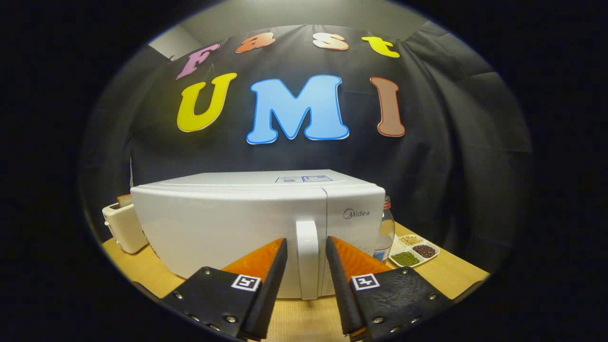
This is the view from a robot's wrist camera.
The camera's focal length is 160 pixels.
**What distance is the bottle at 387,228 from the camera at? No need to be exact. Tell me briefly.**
In camera coordinates, the bottle at 387,228 has a depth of 21cm.

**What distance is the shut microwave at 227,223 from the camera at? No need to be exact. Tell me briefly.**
In camera coordinates, the shut microwave at 227,223 has a depth of 14cm.

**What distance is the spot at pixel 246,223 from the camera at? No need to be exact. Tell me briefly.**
In camera coordinates, the spot at pixel 246,223 has a depth of 14cm.

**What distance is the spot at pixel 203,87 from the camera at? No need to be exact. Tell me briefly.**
In camera coordinates, the spot at pixel 203,87 has a depth of 47cm.

